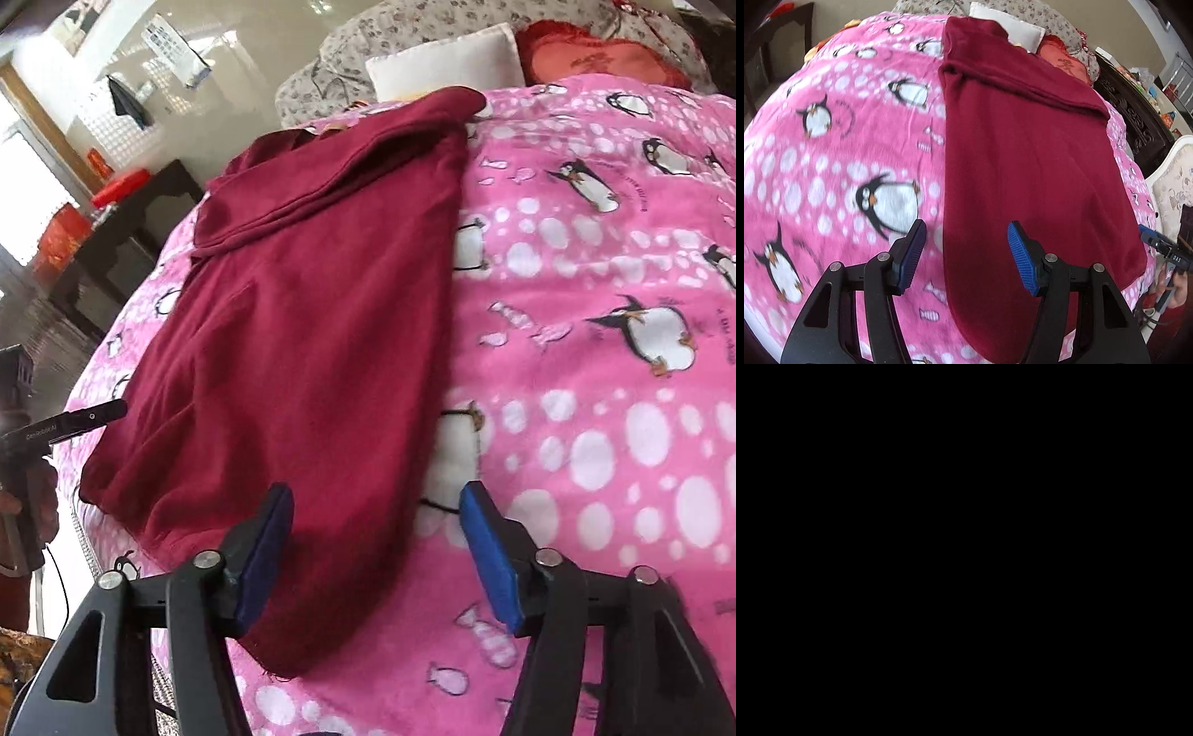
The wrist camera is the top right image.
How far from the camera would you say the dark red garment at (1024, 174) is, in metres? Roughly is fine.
0.17
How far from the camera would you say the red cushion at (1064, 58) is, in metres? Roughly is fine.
0.67
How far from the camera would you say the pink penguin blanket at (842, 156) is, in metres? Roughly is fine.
0.12
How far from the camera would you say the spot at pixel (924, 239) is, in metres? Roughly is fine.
0.11
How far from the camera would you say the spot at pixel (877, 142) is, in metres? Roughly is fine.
0.13
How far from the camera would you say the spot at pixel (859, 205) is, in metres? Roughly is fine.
0.11
